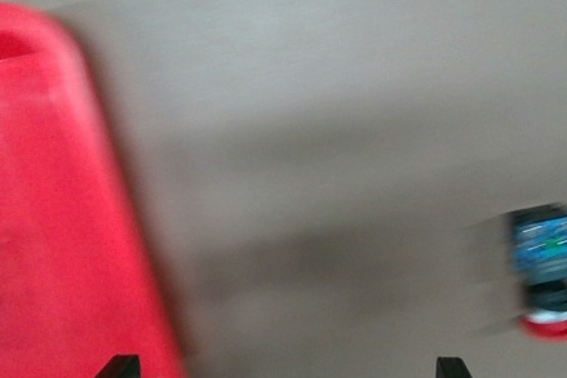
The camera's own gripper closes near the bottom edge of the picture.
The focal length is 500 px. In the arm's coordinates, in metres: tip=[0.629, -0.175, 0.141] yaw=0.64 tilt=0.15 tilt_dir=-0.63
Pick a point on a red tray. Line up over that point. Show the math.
Red tray: at (12, 165)
Spot straight below the gripper: (293, 224)
Gap right in the image ≈ -0.163 m
Gap up in the image ≈ 0.042 m
Image right, in the arm's axes = (cos(yaw), sin(yaw)) = (cos(0.64), sin(0.64)) = (0.802, 0.597)
Image up, in the arm's axes = (-sin(yaw), cos(yaw)) = (-0.597, 0.802)
Move = gap right × image right + gap up × image up = -0.163 × (0.802, 0.597) + 0.042 × (-0.597, 0.802) = (-0.156, -0.064) m
Goal = tip + move = (0.629, -0.175) + (-0.156, -0.064) = (0.473, -0.239) m
Distance to move = √((-0.156)² + (-0.064)²) = 0.169 m
Lined up to begin with (within 0.02 m)? 0.169 ≥ 0.02, so no
